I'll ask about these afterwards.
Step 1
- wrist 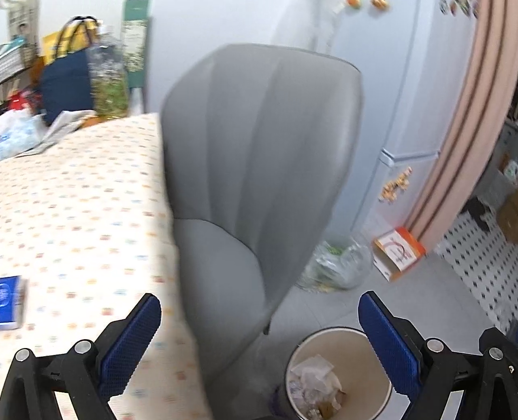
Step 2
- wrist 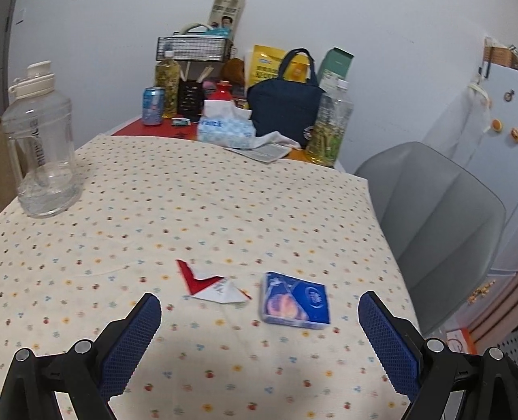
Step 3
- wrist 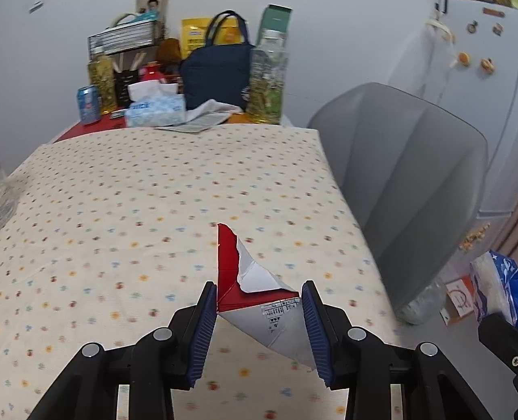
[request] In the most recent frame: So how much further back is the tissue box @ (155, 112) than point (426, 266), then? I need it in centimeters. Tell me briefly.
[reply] 8.4 cm more distance.
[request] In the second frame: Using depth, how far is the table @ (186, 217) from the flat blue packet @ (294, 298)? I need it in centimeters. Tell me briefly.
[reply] Looks like 19.5 cm.
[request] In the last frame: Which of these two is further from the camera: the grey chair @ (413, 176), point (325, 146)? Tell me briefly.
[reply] Point (325, 146), by depth.
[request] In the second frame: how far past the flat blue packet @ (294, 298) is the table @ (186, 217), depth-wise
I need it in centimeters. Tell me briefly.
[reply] Depth difference is 10.7 cm.
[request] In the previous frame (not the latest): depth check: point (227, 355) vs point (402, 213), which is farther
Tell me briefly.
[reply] Looks like point (402, 213).
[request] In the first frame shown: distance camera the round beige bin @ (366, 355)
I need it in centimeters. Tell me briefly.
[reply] About 47.6 cm from the camera.
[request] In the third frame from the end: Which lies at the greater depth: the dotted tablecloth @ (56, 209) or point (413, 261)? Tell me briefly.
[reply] That's point (413, 261).
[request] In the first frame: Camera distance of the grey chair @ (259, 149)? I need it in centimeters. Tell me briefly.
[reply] 51.0 cm from the camera.
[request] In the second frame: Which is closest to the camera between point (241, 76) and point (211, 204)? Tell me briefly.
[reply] Point (211, 204) is closest.
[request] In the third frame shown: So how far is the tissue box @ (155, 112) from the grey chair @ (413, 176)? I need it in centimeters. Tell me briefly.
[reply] That's roughly 59.4 cm.
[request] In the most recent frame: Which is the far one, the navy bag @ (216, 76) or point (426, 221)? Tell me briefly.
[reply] the navy bag @ (216, 76)
